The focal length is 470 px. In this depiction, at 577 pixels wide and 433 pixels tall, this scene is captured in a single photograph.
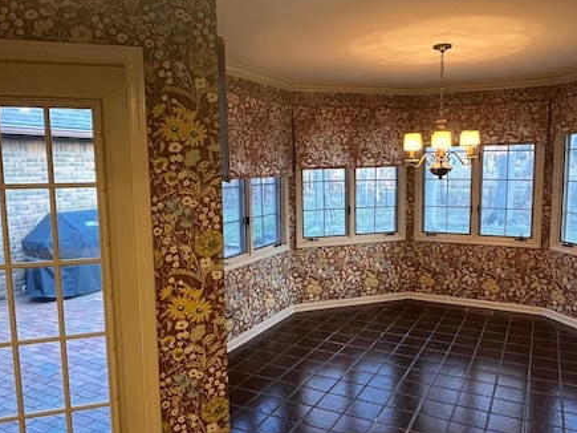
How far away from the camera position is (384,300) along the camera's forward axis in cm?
548

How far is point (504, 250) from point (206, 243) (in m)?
4.00

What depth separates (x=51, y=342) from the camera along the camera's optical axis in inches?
80.4

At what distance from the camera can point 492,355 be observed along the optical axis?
12.9 feet

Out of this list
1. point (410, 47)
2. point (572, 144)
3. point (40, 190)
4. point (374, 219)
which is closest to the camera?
point (40, 190)

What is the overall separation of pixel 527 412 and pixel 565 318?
2.03 metres

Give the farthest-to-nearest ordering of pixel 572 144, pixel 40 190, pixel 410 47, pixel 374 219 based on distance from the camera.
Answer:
pixel 374 219
pixel 572 144
pixel 410 47
pixel 40 190

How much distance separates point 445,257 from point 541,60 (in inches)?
93.6

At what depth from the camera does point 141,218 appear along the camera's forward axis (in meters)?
2.02

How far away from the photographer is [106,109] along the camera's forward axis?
6.50 ft

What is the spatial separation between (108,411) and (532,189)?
178 inches

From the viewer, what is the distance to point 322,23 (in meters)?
2.83

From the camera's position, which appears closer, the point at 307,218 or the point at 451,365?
the point at 451,365

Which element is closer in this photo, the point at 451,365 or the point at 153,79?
the point at 153,79

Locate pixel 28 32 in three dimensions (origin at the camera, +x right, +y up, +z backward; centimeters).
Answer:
(-101, 72, -187)

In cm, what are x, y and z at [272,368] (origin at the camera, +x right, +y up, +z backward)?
(-12, -124, -381)

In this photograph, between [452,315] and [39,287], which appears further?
[452,315]

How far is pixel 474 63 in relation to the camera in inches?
155

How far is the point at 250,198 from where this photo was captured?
4.47 meters

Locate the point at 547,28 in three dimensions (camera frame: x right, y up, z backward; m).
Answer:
(1.66, 1.20, -2.89)

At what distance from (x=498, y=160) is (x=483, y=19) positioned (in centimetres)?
264

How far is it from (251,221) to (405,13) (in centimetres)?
246

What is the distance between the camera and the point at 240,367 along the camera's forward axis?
386cm
